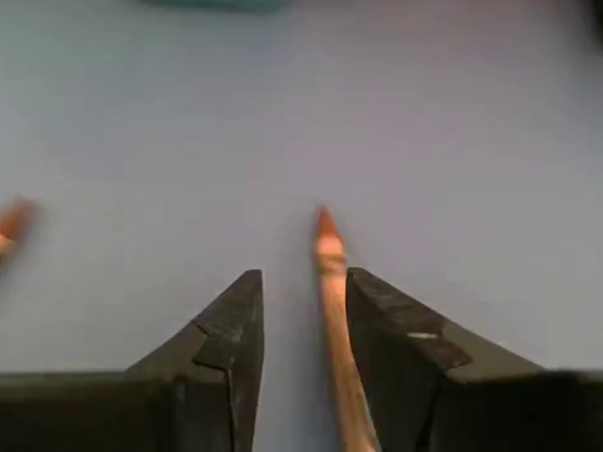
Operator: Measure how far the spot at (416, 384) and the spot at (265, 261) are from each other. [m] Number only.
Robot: 0.07
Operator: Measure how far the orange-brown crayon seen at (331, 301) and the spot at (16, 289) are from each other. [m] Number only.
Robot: 0.10
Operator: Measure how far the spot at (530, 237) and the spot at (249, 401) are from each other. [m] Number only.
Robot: 0.12
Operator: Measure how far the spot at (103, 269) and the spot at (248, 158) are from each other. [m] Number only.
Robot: 0.06
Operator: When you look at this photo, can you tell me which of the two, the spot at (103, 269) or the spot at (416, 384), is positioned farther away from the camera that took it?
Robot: spot at (103, 269)
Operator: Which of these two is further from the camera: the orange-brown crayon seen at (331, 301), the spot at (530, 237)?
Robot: spot at (530, 237)
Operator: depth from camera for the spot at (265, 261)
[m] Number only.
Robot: 0.13
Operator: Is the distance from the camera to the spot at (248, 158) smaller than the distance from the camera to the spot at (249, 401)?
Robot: Nope
